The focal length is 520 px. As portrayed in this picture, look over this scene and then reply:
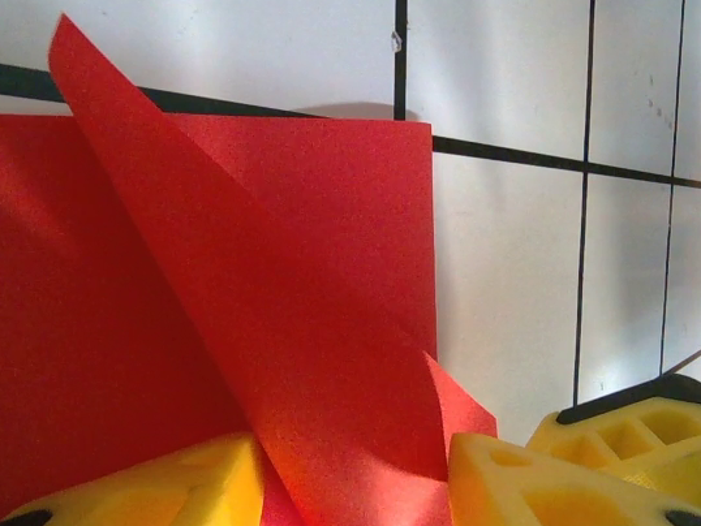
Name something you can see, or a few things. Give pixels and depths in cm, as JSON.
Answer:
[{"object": "desk", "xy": [504, 72], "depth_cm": 14.7}]

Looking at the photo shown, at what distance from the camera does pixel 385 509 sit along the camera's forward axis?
9.1 cm

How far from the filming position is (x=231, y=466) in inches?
2.99

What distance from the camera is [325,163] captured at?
104mm

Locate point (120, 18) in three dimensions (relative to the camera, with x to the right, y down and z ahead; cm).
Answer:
(-3.4, -3.6, 7.6)

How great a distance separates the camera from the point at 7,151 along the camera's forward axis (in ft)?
0.221

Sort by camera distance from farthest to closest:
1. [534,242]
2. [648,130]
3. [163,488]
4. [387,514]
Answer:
[648,130], [534,242], [387,514], [163,488]

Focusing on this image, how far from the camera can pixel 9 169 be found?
0.223 feet

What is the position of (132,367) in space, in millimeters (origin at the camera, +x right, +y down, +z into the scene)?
(-35, 17, 81)

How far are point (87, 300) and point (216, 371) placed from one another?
0.025 m

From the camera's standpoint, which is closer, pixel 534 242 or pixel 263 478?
pixel 263 478

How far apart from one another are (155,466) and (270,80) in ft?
0.224

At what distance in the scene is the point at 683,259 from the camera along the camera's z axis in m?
0.275

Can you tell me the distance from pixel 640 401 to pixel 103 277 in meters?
0.129

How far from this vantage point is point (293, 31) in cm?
9.7

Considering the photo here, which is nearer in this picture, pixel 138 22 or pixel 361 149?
pixel 138 22

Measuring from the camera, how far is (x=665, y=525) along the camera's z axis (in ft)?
0.202

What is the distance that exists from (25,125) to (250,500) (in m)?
0.065
